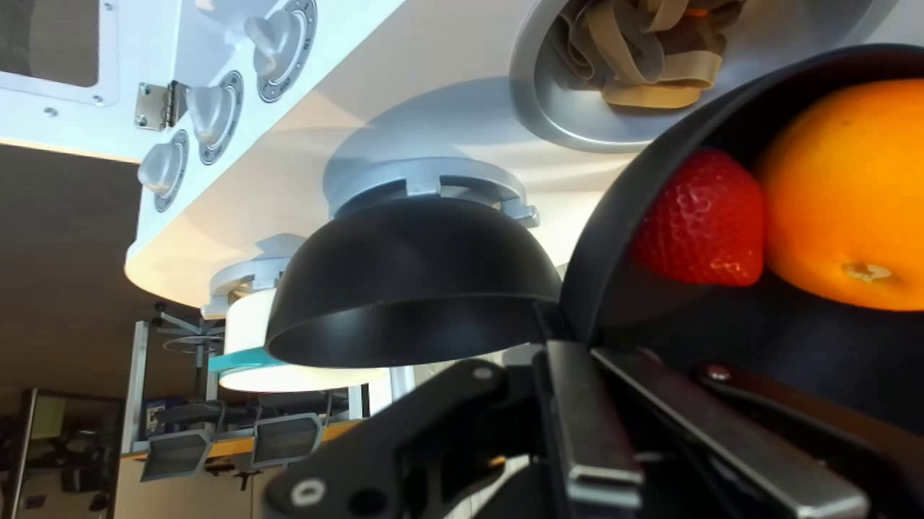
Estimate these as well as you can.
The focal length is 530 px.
Edge to edge, how wide is the black bowl seen at x=415, y=282? Use mm. Reply in plain English. Answer: The width across the black bowl seen at x=415, y=282 works out to 143 mm.
The knob seen at x=274, y=33 and the strawberry: which one is nearer to the camera? Reply in plain English. Answer: Of the knob seen at x=274, y=33 and the strawberry, the shallower in depth is the strawberry.
